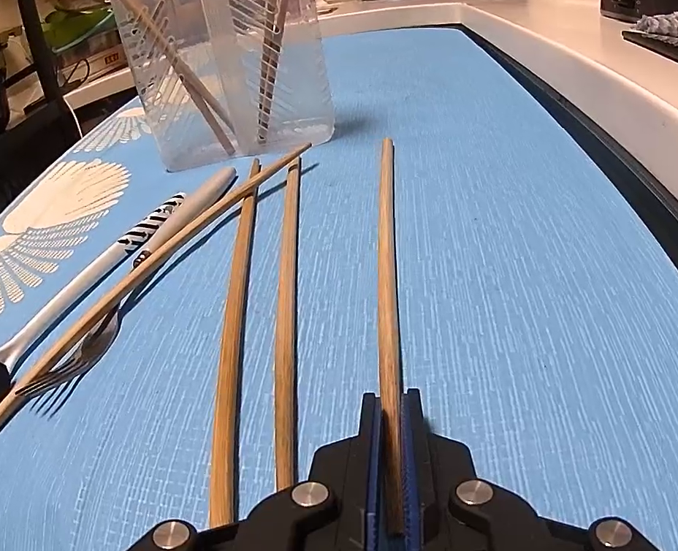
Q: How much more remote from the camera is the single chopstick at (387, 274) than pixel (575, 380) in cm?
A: About 5.5 cm.
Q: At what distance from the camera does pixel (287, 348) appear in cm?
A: About 15.4 cm.
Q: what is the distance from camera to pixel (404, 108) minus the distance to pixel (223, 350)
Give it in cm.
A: About 18.4 cm.
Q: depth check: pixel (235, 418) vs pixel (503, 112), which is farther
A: Pixel (503, 112).
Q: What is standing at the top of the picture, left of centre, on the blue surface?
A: It is a clear plastic holder with sticks in it.
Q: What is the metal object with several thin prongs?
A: A fork
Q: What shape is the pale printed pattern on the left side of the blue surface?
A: It is shaped like a fan or a seashell.
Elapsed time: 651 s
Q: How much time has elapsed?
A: The elapsed time is 651 seconds.
